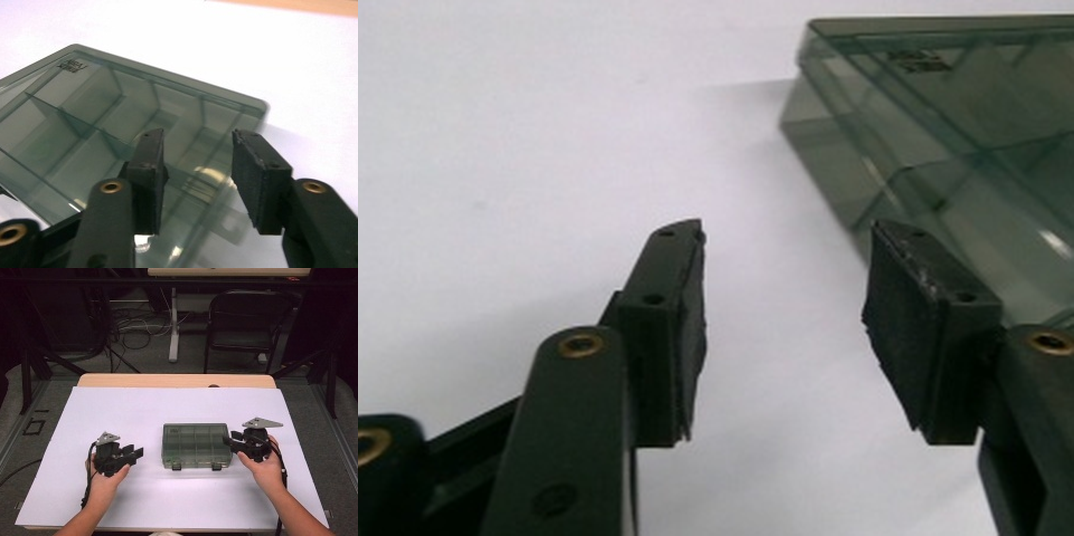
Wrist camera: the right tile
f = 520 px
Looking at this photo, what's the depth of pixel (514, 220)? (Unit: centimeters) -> ~17.1 cm
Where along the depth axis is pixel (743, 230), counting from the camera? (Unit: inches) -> ~7.5 in
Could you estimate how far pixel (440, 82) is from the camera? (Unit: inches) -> ~7.6 in
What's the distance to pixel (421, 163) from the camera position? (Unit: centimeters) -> ~17.5 cm
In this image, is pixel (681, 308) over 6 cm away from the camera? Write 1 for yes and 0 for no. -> 1
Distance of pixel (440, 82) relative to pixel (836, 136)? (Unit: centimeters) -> ~14.6 cm
